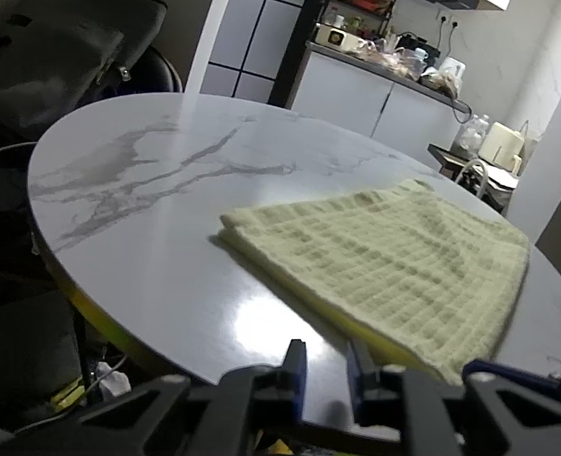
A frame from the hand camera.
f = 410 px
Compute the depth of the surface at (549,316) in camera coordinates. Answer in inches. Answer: Approximately 11.6 inches
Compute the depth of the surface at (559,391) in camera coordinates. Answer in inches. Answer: Approximately 5.4 inches
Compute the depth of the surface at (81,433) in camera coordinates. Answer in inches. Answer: Approximately 2.6 inches
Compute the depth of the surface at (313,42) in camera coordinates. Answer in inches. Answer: Approximately 83.4 inches
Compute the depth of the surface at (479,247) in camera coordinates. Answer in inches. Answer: Approximately 13.4 inches
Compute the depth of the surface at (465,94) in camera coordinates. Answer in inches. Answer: Approximately 99.3 inches
